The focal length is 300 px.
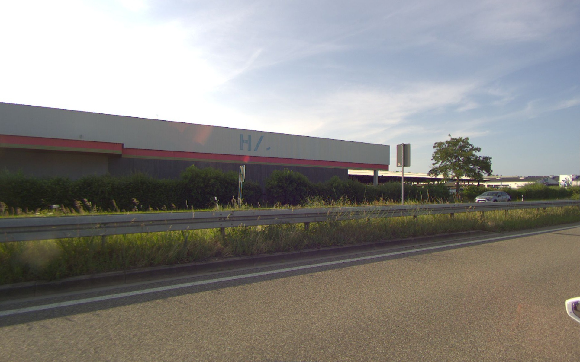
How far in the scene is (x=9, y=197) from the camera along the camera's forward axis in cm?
2080

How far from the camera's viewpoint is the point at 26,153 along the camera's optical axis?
28838 mm

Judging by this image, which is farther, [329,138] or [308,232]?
[329,138]

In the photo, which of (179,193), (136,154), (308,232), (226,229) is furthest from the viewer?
(136,154)

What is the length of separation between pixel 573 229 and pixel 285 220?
10663 millimetres

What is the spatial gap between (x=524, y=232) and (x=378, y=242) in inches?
229

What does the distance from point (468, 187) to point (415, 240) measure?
5233 centimetres

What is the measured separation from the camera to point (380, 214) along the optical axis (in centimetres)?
817

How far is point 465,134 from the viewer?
50745 mm

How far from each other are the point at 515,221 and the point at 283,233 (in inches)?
371

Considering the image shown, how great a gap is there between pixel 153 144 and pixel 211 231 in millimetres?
32358

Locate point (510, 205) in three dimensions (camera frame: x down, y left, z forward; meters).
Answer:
(0.86, -8.57, 11.68)

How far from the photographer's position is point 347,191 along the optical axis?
119 ft

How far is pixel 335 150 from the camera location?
47990 millimetres

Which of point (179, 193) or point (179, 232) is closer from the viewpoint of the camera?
point (179, 232)

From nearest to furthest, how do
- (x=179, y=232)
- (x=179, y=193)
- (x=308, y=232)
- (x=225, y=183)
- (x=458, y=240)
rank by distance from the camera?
(x=179, y=232) → (x=308, y=232) → (x=458, y=240) → (x=179, y=193) → (x=225, y=183)

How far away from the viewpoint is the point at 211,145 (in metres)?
37.8

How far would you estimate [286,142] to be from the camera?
4335cm

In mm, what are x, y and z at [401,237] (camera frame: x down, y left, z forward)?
(1311, -2727, 7447)

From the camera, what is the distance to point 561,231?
9.79m

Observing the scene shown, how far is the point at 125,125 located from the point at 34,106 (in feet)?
25.8

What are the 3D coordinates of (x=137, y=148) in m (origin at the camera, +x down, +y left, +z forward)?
(-3.81, 17.53, 33.66)

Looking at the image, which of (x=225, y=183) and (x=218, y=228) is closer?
(x=218, y=228)
